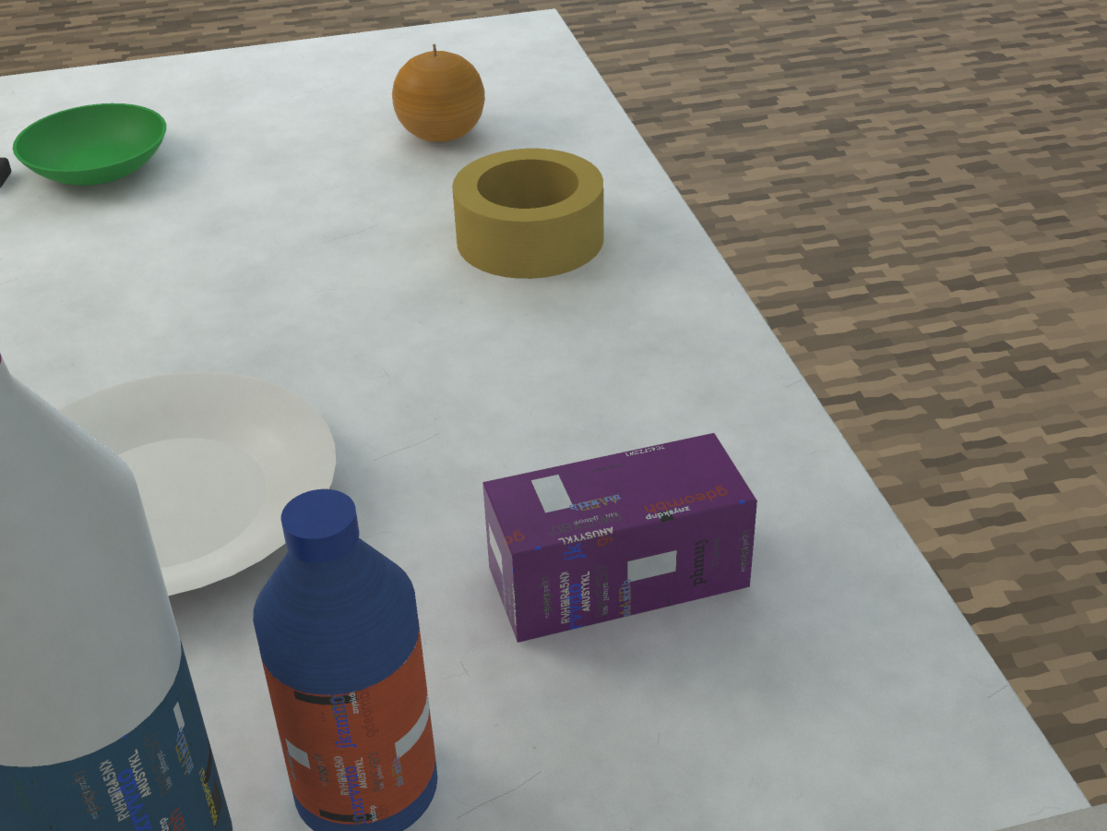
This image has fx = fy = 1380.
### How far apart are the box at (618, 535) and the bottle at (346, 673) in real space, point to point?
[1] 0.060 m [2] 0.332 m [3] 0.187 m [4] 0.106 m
[3] 0.187 m

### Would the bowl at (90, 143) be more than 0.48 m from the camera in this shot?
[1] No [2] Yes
[2] Yes

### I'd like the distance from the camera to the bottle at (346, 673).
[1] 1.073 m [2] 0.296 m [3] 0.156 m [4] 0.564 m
[4] 0.564 m

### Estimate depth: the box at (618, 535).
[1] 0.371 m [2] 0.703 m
[2] 0.703 m

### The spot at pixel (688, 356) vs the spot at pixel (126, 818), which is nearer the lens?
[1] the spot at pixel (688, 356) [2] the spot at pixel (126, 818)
[2] the spot at pixel (126, 818)

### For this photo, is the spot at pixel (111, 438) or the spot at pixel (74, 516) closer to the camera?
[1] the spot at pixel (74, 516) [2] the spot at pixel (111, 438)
[1] the spot at pixel (74, 516)

